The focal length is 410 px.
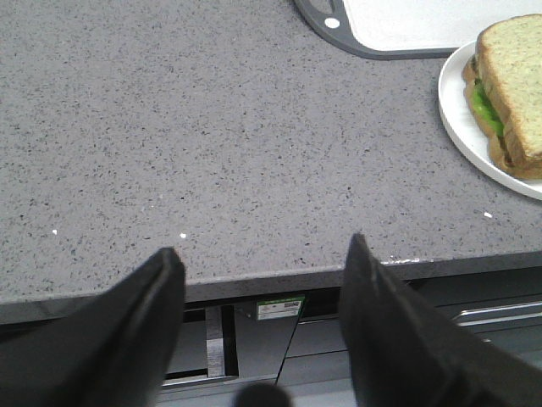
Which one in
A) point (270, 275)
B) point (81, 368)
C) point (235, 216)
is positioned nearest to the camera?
point (81, 368)

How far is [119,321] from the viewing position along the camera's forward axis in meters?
0.076

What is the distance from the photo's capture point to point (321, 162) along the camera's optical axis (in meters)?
0.335

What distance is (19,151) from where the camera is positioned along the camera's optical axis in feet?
1.083

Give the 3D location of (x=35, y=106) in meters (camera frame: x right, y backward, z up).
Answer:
(-0.201, -0.355, 0.066)

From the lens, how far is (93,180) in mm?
318

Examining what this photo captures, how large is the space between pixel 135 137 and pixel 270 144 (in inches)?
4.37

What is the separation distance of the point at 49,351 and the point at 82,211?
25.8 centimetres

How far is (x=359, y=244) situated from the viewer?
112 millimetres

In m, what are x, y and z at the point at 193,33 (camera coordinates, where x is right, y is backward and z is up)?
(-0.078, -0.414, 0.150)

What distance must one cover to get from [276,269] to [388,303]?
20.0cm

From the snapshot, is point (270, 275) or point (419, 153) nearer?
point (270, 275)

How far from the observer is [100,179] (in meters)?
0.319

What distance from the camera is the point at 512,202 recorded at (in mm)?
319

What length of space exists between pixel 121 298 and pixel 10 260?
0.811 ft

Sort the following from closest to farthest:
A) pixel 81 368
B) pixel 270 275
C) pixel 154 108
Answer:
pixel 81 368, pixel 270 275, pixel 154 108

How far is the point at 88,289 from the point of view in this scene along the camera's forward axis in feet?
0.895

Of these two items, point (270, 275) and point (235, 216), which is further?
point (235, 216)

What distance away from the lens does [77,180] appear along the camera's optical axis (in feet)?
1.042

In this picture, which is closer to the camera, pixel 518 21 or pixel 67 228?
pixel 67 228

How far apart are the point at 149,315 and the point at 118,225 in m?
0.228

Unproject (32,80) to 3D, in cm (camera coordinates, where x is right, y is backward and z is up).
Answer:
(-21.2, -37.1, 9.3)
